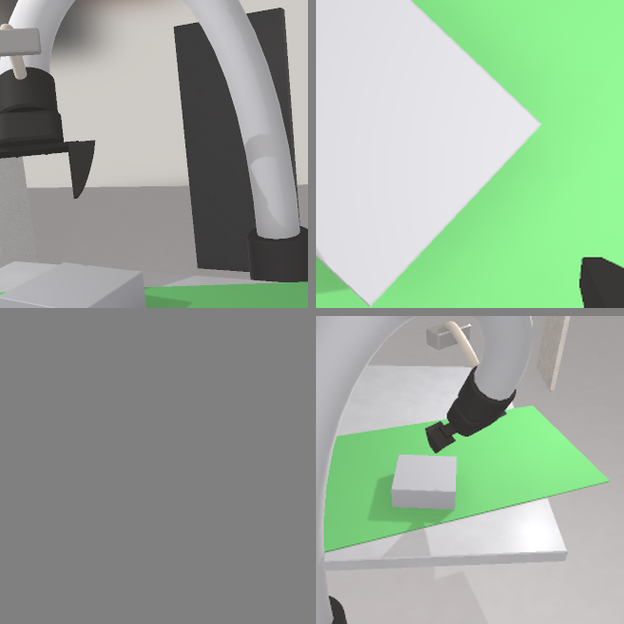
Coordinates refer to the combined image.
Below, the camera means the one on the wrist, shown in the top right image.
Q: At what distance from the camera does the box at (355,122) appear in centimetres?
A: 23.7 centimeters.
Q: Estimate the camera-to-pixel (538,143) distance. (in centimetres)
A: 28.6 centimeters.
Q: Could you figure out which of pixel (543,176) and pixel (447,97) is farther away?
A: Pixel (543,176).
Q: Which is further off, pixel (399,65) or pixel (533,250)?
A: Pixel (533,250).
